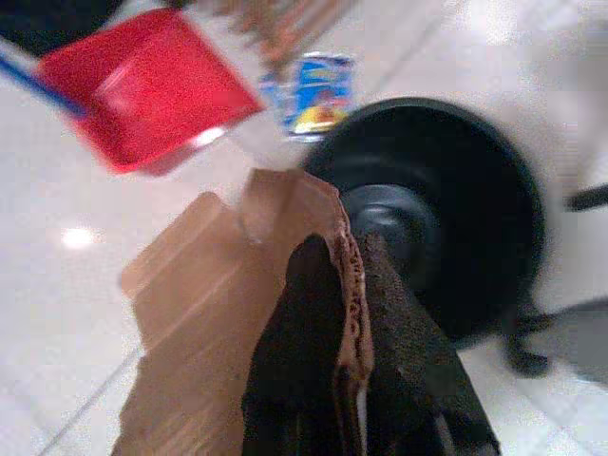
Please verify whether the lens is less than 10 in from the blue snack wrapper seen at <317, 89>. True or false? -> false
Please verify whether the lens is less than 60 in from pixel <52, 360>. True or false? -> true
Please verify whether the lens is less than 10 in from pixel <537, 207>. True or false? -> false
